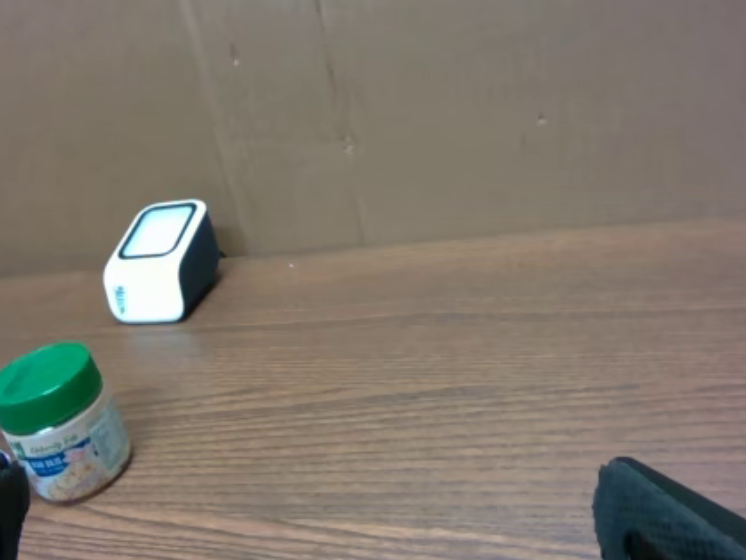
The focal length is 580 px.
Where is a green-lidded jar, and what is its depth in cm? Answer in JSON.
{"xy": [48, 393], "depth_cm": 34.2}
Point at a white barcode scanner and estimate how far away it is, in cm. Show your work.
Location: (158, 276)
Edges: (105, 271), (220, 254)
Apparent size = √((220 − 105)² + (271 − 254)²) = 116 px
True size ≈ 12.0 cm
Depth = focal length × true size ÷ apparent size = 580 × 12.0 ÷ 116 = 60.0 cm
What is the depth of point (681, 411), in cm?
33.6
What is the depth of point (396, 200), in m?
0.623
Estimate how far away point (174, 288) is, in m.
0.561
